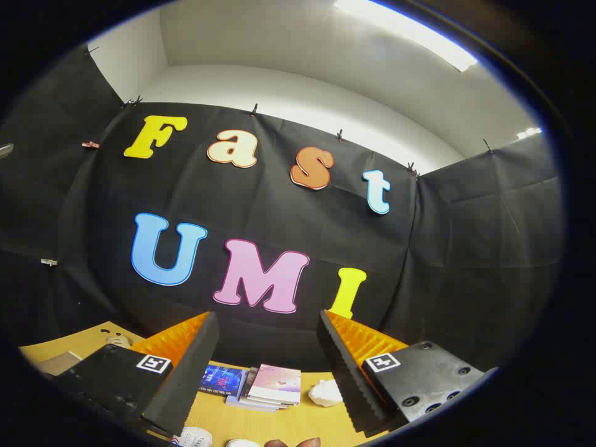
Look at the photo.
I need the depth offset of the spot at pixel 236,136 relative to the spot at pixel 387,356, please. Reply in plain English.
=> From the viewpoint, the spot at pixel 236,136 is farther than the spot at pixel 387,356 by approximately 84.8 centimeters.
Length of the straight line joining the spot at pixel 387,356 and the spot at pixel 269,172? Reply in plain English.
=> A string stretched from the spot at pixel 387,356 to the spot at pixel 269,172 would measure 91.2 centimeters.
Give me the depth of the spot at pixel 435,158. Reply in plain English.
=> Measured from the camera, the spot at pixel 435,158 is 146.3 centimeters away.
what's the real distance the spot at pixel 133,182 to the spot at pixel 236,136
Reply in plain English.
=> A straight line from the spot at pixel 133,182 to the spot at pixel 236,136 would be 58.0 centimeters long.
How far is the spot at pixel 435,158 to the spot at pixel 117,272? Reply in plain English.
=> Measured point to point, the spot at pixel 435,158 and the spot at pixel 117,272 are 244.9 centimeters apart.
Looking at this photo, what's the depth of the spot at pixel 269,172? Reply in plain English.
=> The distance between the lens and the spot at pixel 269,172 is 89.6 centimeters.
What's the camera depth reading for the spot at pixel 117,272? Reply in plain English.
=> The image puts the spot at pixel 117,272 at a depth of 63.9 centimeters.
